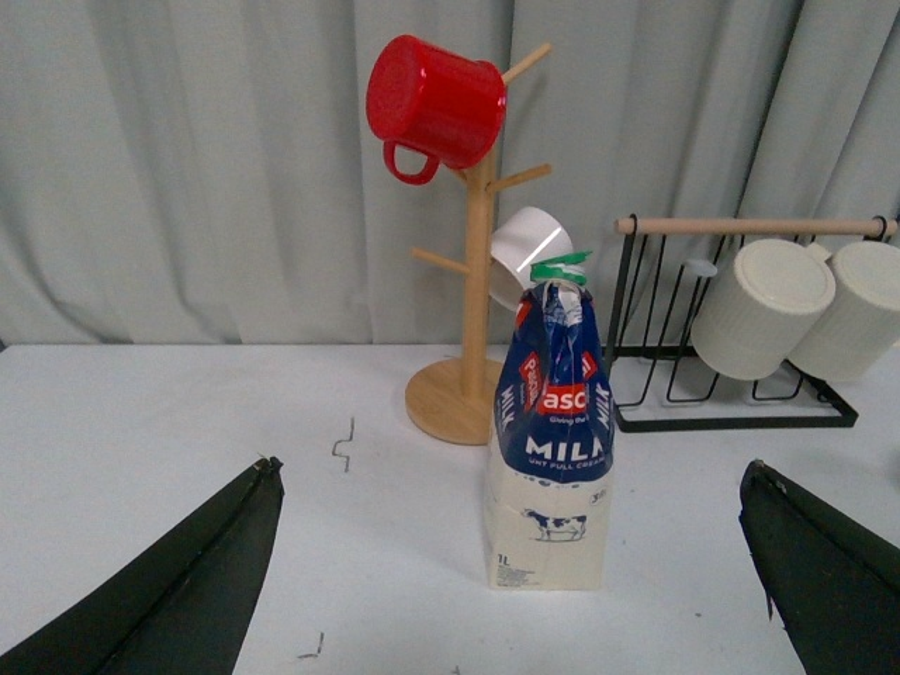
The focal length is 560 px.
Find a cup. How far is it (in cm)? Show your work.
Location: (436, 104)
Edge pixels: (367, 94), (494, 138)
Apparent span = √((494 - 367)² + (138 - 94)²) = 134 px
True span ≈ 9.0 cm
Depth = focal length · true span / apparent span = 560 · 9.0 / 134 = 37.6 cm
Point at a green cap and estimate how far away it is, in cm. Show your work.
Location: (567, 267)
Edge pixels: (534, 264), (583, 267)
Apparent span = √((583 - 534)² + (267 - 264)²) = 49 px
True span ≈ 2.6 cm
Depth = focal length · true span / apparent span = 560 · 2.6 / 49 = 29.7 cm
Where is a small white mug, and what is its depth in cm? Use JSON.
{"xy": [532, 238], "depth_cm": 47.4}
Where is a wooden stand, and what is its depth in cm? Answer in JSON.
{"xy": [452, 393], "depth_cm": 53.1}
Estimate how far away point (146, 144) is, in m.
0.479
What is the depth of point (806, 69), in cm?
46.1
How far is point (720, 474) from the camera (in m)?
0.465
